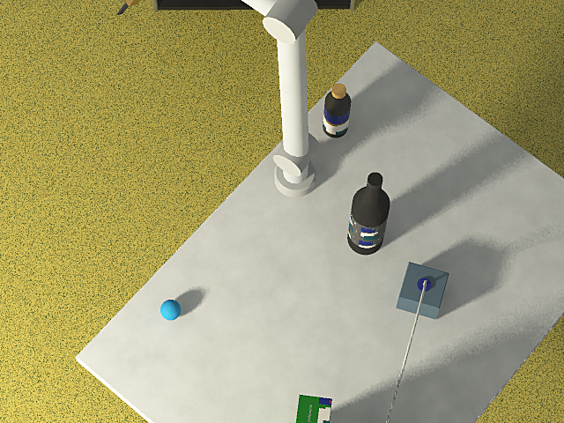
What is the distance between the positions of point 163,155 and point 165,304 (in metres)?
0.976

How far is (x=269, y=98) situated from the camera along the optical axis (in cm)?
403.7

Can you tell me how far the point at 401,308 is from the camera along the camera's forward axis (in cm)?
309.0

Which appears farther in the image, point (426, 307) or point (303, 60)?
point (426, 307)

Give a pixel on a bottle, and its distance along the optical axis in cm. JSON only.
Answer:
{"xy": [337, 111], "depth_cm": 314.1}

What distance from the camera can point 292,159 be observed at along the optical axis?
3045 millimetres

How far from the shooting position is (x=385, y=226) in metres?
3.055

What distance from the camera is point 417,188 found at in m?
3.208

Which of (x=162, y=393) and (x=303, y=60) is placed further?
(x=162, y=393)

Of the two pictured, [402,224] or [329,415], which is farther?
[402,224]

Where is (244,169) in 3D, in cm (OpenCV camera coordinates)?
(-9.9, -11.1, 395.1)

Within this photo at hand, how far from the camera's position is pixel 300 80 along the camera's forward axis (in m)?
2.777

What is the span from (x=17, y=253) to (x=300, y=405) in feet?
4.302

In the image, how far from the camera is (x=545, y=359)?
3.752 meters

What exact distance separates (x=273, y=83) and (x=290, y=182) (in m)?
0.932

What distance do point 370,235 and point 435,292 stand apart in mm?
176

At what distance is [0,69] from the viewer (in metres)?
4.061

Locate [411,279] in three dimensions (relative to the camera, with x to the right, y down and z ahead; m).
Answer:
(0.265, 0.140, 3.052)
